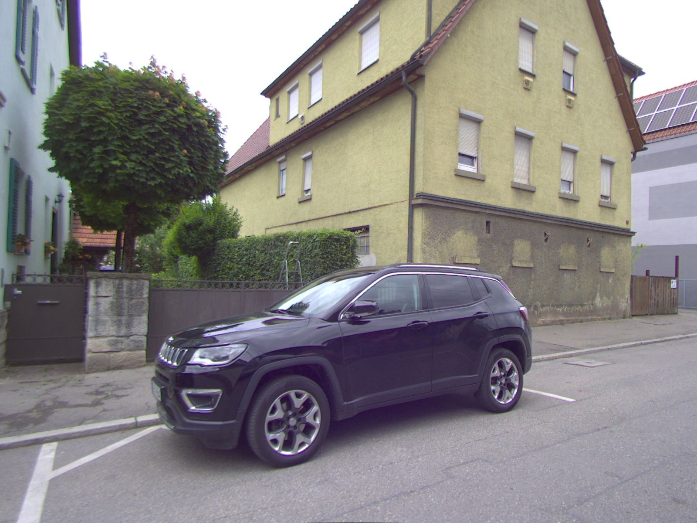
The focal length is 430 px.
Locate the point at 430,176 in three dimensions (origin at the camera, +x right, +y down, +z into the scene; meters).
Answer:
(1.90, -1.89, 9.90)

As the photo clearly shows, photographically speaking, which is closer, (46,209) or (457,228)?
(457,228)

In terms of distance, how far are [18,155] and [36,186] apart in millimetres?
2204

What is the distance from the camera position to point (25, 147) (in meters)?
8.33

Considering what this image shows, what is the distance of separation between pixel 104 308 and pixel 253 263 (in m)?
5.15

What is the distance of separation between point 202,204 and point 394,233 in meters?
7.90

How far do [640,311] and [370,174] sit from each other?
11572 mm

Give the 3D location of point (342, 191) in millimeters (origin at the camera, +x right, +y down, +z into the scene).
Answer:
(-162, -1940, 12460)

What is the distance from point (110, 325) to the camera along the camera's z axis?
653cm

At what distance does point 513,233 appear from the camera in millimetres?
11545

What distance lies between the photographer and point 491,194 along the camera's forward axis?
11030mm

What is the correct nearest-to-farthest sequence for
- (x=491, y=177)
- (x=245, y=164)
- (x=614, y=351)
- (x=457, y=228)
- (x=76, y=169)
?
1. (x=76, y=169)
2. (x=614, y=351)
3. (x=457, y=228)
4. (x=491, y=177)
5. (x=245, y=164)

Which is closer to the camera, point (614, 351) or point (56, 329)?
point (56, 329)

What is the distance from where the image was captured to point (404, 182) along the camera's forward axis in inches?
399

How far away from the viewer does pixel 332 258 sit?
8898 millimetres

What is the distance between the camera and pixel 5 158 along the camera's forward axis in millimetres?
6729

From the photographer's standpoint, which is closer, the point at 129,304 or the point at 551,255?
the point at 129,304

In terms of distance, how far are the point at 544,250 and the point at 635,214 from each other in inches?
540

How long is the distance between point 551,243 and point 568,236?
95 centimetres

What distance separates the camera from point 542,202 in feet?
40.2

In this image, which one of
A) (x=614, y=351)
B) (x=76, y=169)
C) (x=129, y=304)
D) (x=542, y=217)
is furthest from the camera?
(x=542, y=217)

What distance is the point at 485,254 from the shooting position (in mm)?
10962

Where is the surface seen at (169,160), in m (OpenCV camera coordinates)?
(-3.09, -1.67, 7.46)
